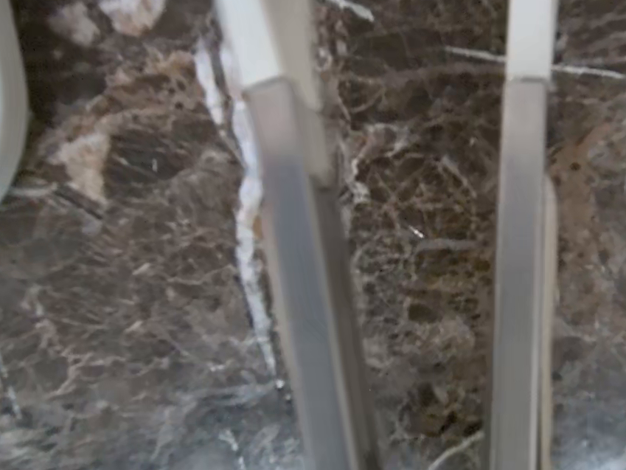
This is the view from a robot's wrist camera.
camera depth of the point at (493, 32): 10.3 cm
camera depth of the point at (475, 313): 10.8 cm
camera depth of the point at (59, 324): 13.7 cm
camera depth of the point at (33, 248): 13.7 cm
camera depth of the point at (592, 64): 9.7 cm
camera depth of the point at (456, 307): 10.9 cm
